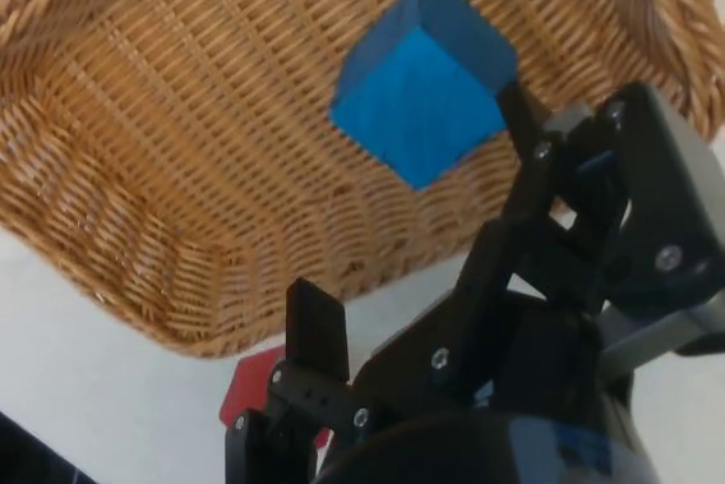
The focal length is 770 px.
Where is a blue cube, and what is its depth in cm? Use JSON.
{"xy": [423, 77], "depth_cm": 26.5}
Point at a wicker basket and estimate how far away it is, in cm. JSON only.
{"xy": [142, 130], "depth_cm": 37.3}
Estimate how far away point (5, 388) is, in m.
0.575
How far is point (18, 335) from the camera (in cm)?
52.8
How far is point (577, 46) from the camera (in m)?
0.312
